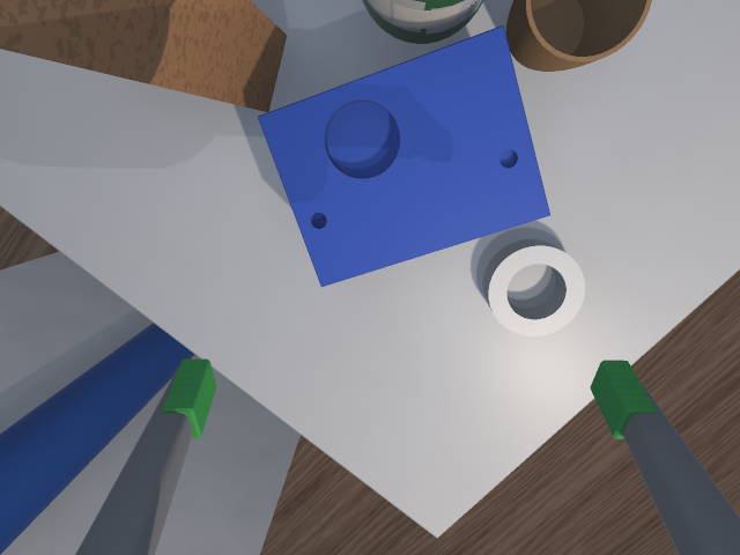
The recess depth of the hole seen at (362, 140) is 0.8 centimetres.
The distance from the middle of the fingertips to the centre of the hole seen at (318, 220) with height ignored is 4.2 centimetres.
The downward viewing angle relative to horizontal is 74 deg.
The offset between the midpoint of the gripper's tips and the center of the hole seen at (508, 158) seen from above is 6.3 centimetres.
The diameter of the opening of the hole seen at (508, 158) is 0.8 centimetres.
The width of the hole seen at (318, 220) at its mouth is 0.7 centimetres.
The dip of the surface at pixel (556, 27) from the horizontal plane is 0 deg.
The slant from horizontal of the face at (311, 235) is 0 deg.
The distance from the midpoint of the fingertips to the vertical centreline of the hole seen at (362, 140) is 5.6 centimetres.
